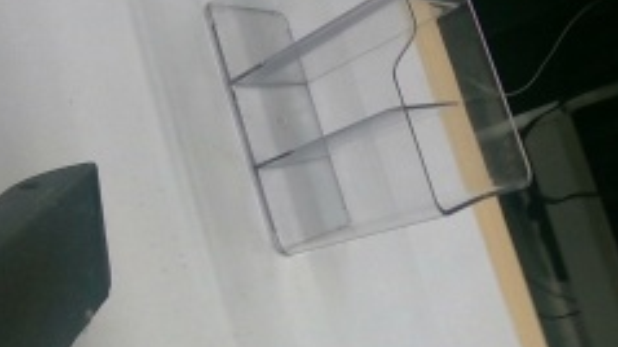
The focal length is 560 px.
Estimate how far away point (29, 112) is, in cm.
19.0
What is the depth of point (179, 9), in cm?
25.3
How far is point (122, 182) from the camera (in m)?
0.208
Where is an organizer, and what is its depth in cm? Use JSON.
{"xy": [381, 138], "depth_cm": 21.4}
